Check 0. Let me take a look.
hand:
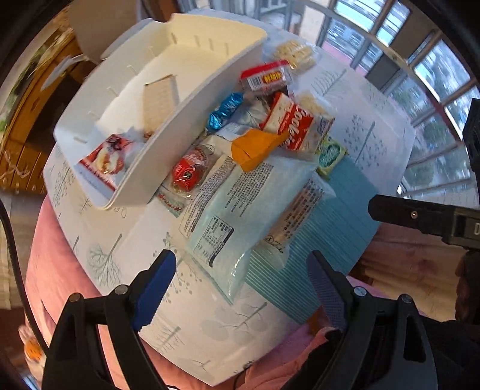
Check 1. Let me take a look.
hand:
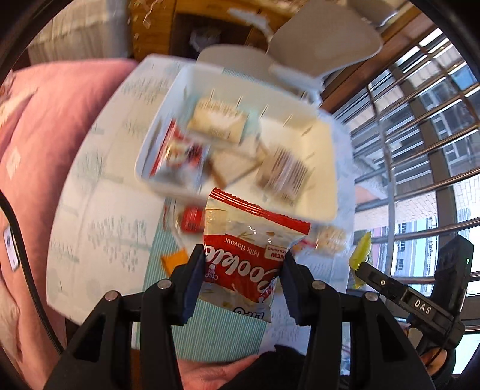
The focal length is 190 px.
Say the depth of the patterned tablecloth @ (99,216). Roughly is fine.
10 inches
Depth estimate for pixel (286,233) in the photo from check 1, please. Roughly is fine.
4 inches
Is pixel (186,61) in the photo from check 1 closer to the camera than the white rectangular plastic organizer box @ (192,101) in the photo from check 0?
no
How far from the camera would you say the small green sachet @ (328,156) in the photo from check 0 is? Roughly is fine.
9 inches
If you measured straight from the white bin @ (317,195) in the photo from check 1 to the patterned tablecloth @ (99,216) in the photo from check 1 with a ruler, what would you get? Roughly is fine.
16 inches
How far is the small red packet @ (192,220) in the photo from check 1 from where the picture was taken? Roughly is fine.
11 inches
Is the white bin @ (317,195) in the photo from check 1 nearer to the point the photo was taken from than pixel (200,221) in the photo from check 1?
no
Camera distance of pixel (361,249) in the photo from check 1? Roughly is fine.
7 inches
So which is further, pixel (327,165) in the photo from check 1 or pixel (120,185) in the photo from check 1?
pixel (327,165) in the photo from check 1
